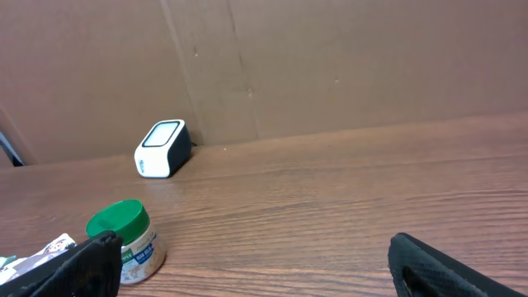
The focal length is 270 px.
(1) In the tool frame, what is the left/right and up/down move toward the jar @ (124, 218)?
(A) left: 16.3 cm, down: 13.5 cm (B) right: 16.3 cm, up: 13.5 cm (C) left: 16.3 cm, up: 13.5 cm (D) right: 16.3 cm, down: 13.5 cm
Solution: A
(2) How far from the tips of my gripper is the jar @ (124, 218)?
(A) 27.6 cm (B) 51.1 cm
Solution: A
